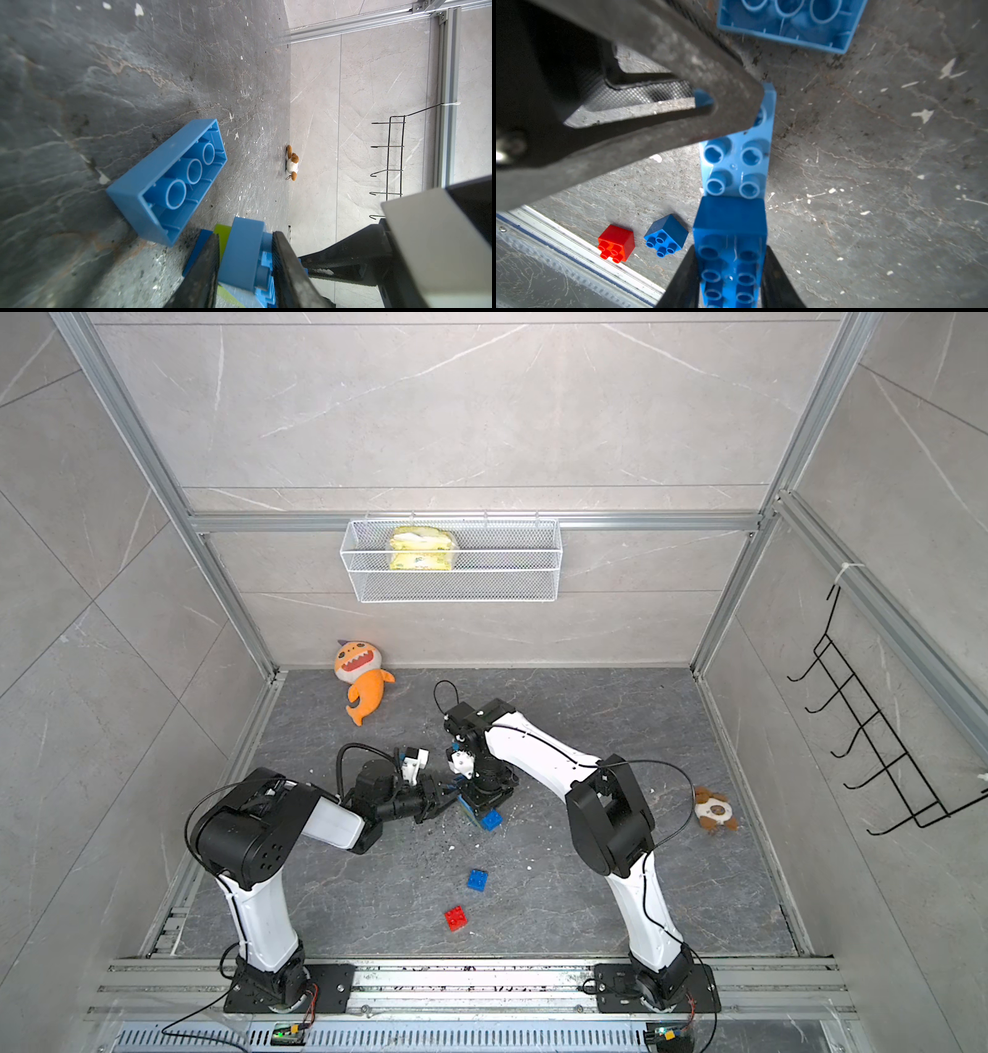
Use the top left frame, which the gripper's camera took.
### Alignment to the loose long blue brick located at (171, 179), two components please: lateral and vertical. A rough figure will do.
Left by 4 centimeters, then up by 4 centimeters

